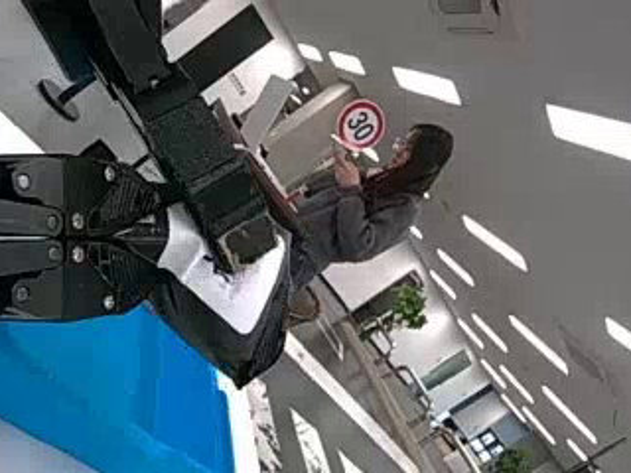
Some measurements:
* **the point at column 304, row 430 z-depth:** 316 cm.
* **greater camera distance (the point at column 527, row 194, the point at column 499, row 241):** The point at column 499, row 241.
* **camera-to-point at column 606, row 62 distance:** 239 cm.
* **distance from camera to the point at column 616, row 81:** 241 cm.
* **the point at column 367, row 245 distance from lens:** 148 cm.
